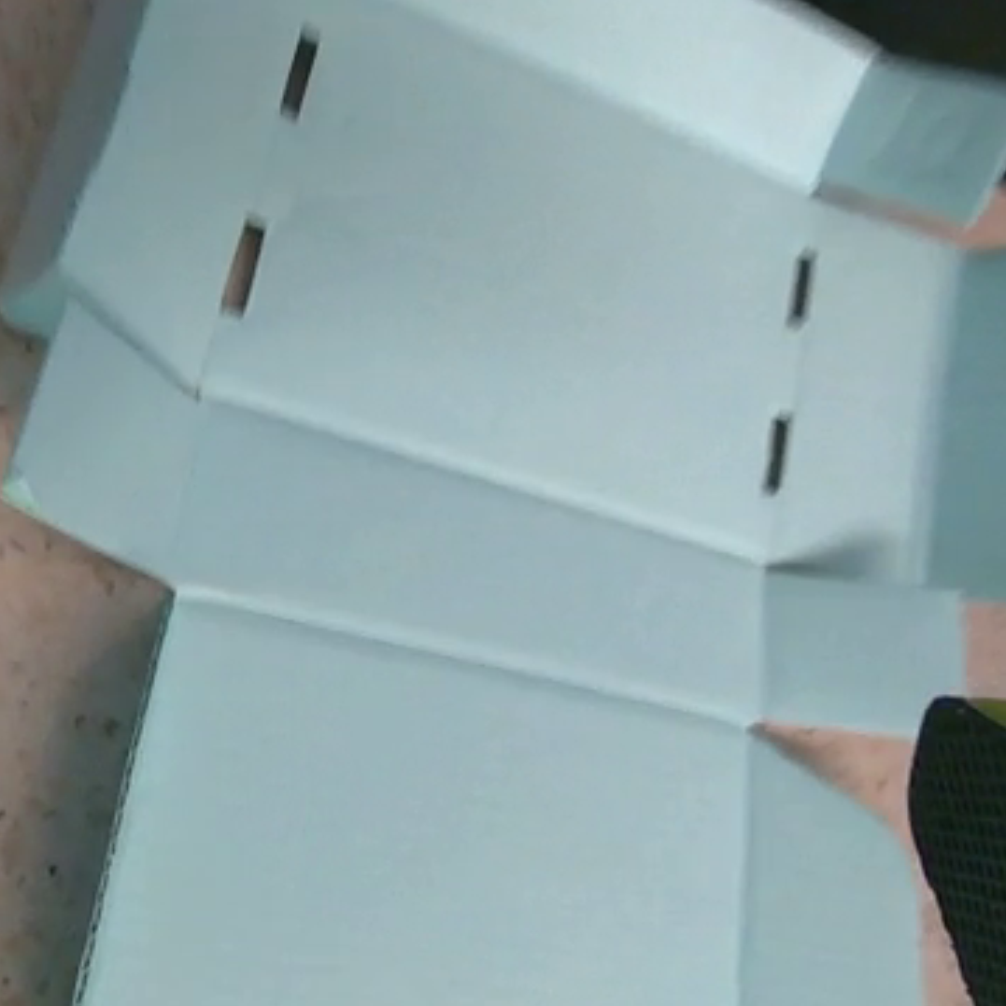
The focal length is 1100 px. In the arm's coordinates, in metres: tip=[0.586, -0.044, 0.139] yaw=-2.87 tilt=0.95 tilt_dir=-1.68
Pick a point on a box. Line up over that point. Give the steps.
Box: at (480, 407)
Where the gripper would land: (100, 764)
Offset right in the picture: about 0.077 m
Offset up in the picture: about 0.077 m
Picture right, in the arm's axes = (cos(yaw), sin(yaw)) = (cos(-2.87), sin(-2.87)) = (-0.963, -0.268)
Picture up, in the arm's axes = (-sin(yaw), cos(yaw)) = (0.268, -0.963)
Move = offset right * picture right + offset up * picture up = 0.077 * (-0.963, -0.268) + 0.077 * (0.268, -0.963) = (-0.054, -0.095) m
Target = tip + move = (0.586, -0.044) + (-0.054, -0.095) = (0.532, -0.139) m
Length of the move = sqrt((-0.054)^2 + (-0.095)^2) = 0.109 m
Lined up before the move (within 0.02 m)? 0.109 >= 0.02, so no
